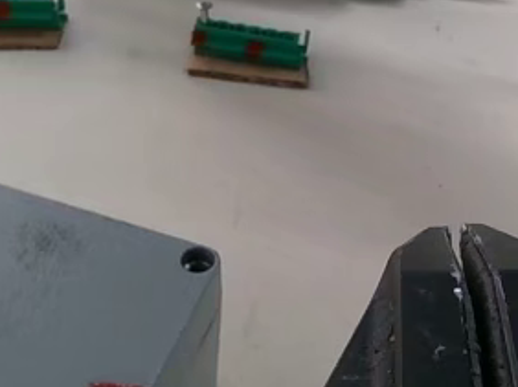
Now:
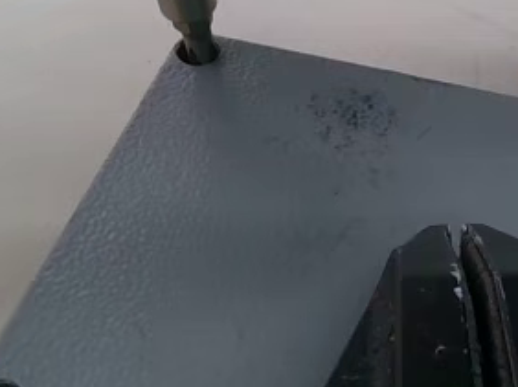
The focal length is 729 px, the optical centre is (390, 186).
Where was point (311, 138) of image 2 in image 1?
[8, 258]
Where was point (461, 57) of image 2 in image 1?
[226, 203]
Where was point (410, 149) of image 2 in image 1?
[83, 272]
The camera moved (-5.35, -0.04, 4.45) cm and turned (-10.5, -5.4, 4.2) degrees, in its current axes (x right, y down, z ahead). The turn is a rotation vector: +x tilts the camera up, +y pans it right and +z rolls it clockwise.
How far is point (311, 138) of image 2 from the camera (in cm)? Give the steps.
Match in image 1: (8, 258)
Lens distortion: small
Without the rotation = (8, 258) rotated by (10.5, 5.4, -4.2) degrees = (94, 148)
Disparity in x = 94 − 311 = -217 px
Pixels from centre = 94 − 390 = -296 px
Depth = (focal length × move right − pixels from centre × move ahead) ÷ disparity = (729 × (-5.35) − (-296) × 4.45) ÷ (-217) = (-3900.15 − (-1317.2)) ÷ (-217) = -2582.95 ÷ (-217) = 11.9 cm
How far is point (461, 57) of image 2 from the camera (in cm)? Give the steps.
Match in image 1: (226, 203)
Lens distortion: small
Without the rotation = (226, 203) rotated by (10.5, 5.4, -4.2) degrees = (292, 79)
Disparity in x = 292 − 461 = -169 px
Pixels from centre = 292 − 390 = -98 px
Depth = (focal length × move right − pixels from centre × move ahead) ÷ disparity = (729 × (-5.35) − (-98) × 4.45) ÷ (-169) = (-3900.15 − (-436.1)) ÷ (-169) = -3464.05 ÷ (-169) = 20.5 cm
